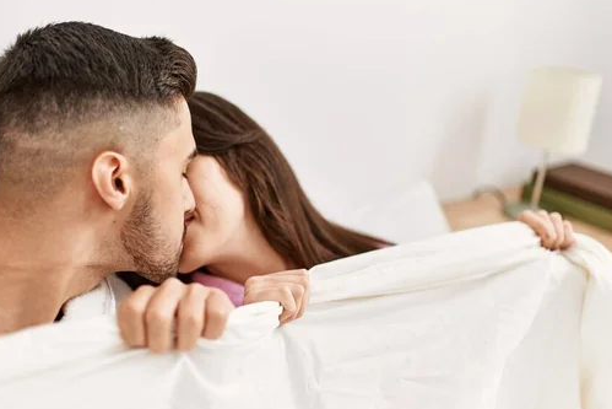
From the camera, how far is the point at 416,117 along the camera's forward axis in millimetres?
1665

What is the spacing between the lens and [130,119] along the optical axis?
0.74m

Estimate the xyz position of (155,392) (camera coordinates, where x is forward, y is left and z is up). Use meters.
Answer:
(0.69, 0.16, -0.20)

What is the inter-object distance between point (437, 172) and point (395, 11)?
49 cm

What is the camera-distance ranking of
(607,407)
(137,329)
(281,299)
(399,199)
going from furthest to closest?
1. (399,199)
2. (607,407)
3. (281,299)
4. (137,329)

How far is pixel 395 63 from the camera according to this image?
1.55 metres

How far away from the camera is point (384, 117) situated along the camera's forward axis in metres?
1.58

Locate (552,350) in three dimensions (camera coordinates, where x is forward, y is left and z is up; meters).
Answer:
(1.01, -0.37, -0.22)

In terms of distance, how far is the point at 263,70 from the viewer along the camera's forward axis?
1.32 metres

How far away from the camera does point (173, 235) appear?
2.73 feet

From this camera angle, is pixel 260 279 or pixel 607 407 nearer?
pixel 260 279

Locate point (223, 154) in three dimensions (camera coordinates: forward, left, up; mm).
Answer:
(1105, 138, 84)

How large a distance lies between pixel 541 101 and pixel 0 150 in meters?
1.38

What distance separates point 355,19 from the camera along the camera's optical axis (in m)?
1.43

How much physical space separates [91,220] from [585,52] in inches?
70.9

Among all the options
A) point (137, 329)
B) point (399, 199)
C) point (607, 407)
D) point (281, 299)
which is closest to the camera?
point (137, 329)

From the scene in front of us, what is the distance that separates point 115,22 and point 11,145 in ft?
1.47

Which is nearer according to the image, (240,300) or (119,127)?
(119,127)

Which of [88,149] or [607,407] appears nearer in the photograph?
[88,149]

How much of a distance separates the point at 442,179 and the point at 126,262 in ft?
3.89

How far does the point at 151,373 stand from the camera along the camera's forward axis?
68 cm

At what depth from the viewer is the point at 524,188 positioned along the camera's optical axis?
193cm

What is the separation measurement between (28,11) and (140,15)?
7.1 inches
